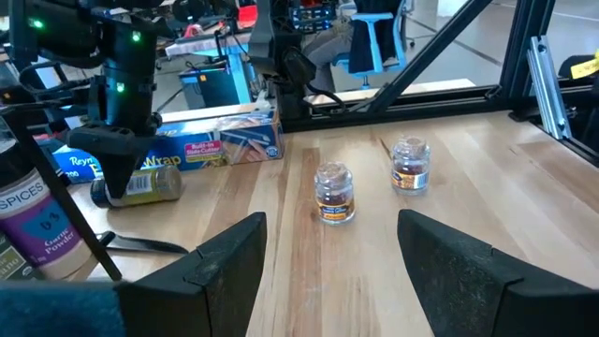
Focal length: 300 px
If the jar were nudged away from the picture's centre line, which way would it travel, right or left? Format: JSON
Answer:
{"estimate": "left"}
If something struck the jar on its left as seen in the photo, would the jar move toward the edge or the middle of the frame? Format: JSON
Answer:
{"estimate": "the middle"}
